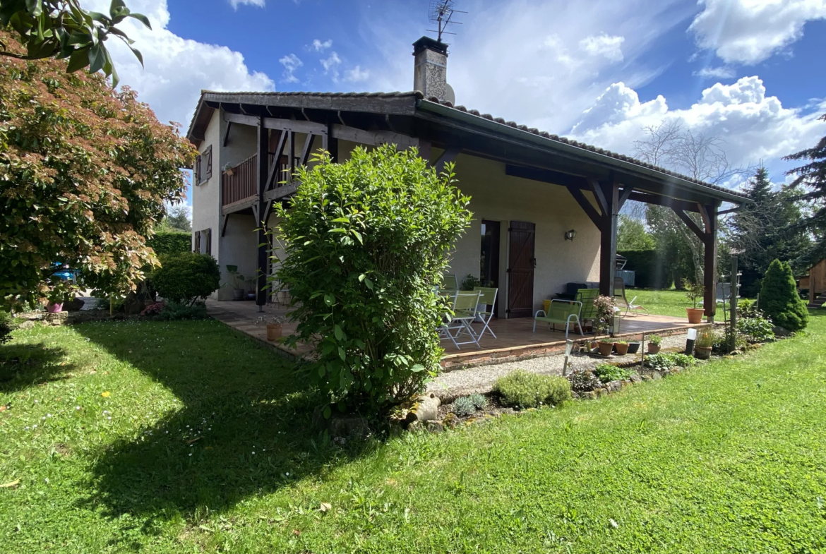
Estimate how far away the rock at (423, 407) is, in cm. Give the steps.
Edges: (407, 416), (437, 416)
True size: about 23.5 cm
Apparent size = 437 - 407 = 30 px
Focal length: about 410 px
Distance = focal length * true size / apparent size = 410 * 23.5 / 30 = 321.2 cm
